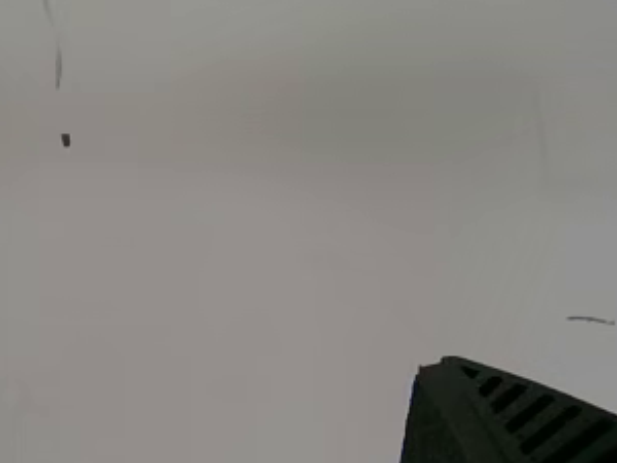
camera distance: the point at column 149, row 352 less than the point at column 546, row 103?
yes
Please identify which of the point at column 192, row 433 and the point at column 515, row 461 is nearest the camera.
the point at column 515, row 461
Estimate the distance between the camera and the point at column 432, row 31.
about 42.2 cm
Compute the depth of the point at column 114, row 192 in camera coordinates.
about 36.0 cm
Check: the point at column 83, row 420 nearer than 80 cm to camera?
yes
